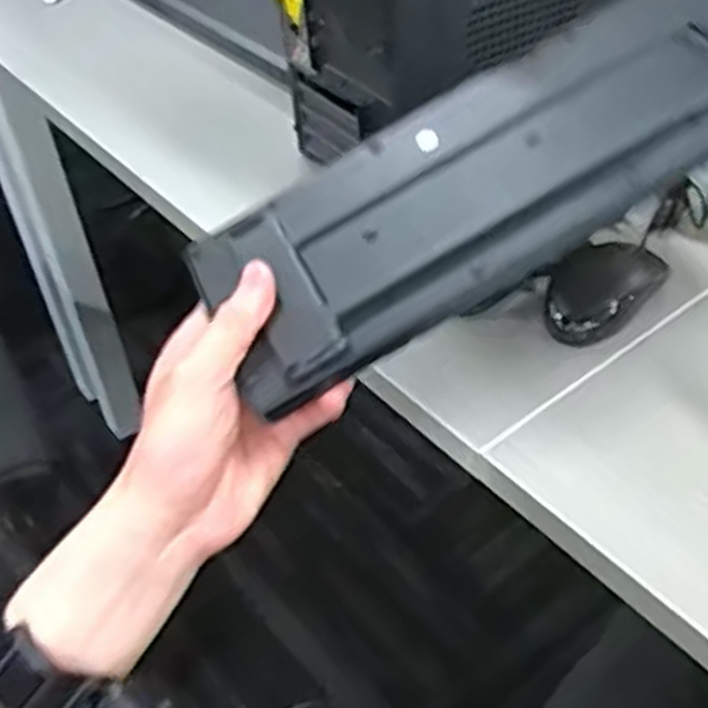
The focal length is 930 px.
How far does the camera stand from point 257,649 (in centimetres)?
129.3

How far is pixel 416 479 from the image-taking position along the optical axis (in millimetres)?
1423

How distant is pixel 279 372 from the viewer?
431mm

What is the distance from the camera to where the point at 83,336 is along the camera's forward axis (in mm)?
1503

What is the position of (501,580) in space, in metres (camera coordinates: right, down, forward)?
(0.212, 0.322, 1.335)

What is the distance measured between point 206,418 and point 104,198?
4.633ft

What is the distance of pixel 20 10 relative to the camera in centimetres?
114.2

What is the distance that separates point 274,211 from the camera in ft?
1.624

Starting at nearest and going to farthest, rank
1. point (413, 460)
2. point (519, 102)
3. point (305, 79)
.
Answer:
point (519, 102) < point (305, 79) < point (413, 460)

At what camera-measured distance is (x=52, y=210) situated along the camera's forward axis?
4.294 feet

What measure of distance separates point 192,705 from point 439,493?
44.3 cm

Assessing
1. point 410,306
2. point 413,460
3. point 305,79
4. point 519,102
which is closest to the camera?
point 410,306

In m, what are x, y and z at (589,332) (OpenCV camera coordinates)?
(0.158, -0.014, 0.612)

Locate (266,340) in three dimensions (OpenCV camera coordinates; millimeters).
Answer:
(-41, -7, 445)

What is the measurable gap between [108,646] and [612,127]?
33.9 cm

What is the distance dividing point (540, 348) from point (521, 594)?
76.9 centimetres

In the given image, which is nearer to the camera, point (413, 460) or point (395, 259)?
point (395, 259)

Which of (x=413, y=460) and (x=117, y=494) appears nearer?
(x=117, y=494)

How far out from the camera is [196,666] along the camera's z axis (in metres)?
1.273

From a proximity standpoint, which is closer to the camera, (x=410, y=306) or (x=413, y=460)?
(x=410, y=306)

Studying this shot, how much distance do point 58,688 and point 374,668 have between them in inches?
36.88

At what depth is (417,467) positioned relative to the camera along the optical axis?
56.65 inches

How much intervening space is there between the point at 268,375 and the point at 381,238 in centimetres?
8.7
